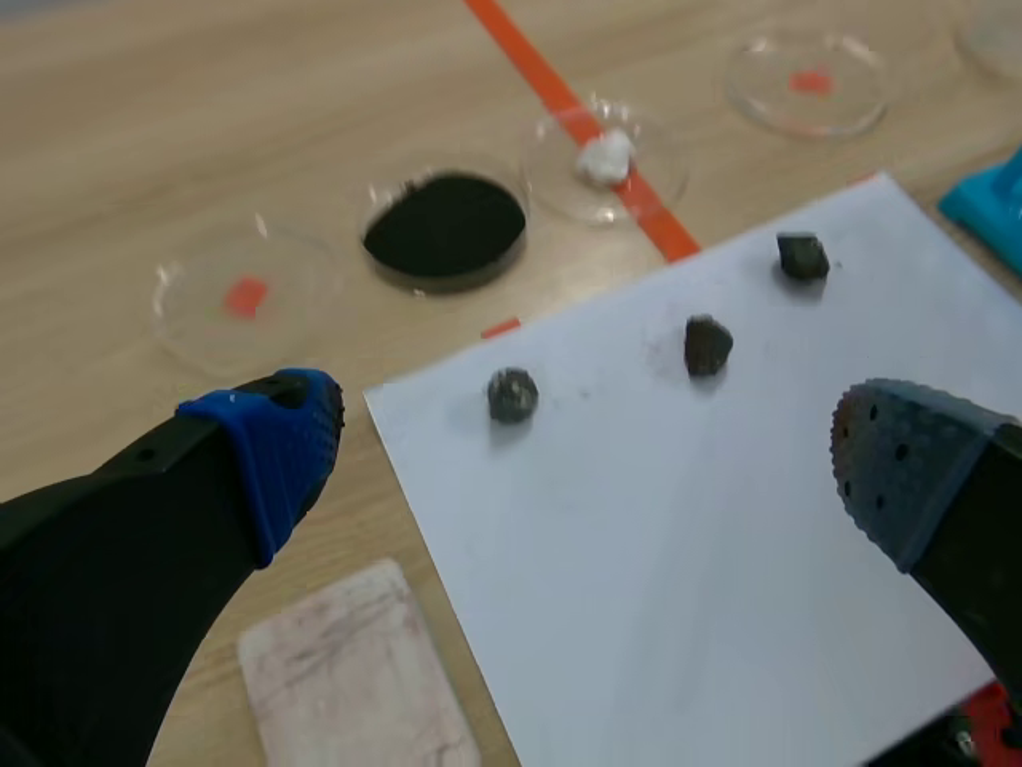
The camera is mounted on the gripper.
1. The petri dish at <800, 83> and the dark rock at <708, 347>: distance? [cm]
~21.7 centimetres
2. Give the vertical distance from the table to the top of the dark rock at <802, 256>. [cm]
~1.7 centimetres
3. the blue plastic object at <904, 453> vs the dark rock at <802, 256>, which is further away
the dark rock
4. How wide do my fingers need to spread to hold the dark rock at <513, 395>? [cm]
~2.1 centimetres
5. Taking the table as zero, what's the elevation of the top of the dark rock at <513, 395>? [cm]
~2.3 centimetres
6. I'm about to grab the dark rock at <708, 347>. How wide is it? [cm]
~2.0 centimetres
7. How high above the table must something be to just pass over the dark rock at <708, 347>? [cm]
~1.7 centimetres
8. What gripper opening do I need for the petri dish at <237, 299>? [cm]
~8.9 centimetres
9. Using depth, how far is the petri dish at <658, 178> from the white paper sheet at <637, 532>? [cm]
~19.7 centimetres
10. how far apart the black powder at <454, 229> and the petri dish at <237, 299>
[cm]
~11.2 centimetres
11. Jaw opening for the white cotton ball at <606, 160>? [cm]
~2.6 centimetres
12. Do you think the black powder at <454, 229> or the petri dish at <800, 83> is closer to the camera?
the black powder
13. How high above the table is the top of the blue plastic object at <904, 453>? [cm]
~17.3 centimetres
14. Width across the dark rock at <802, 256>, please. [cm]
~2.1 centimetres
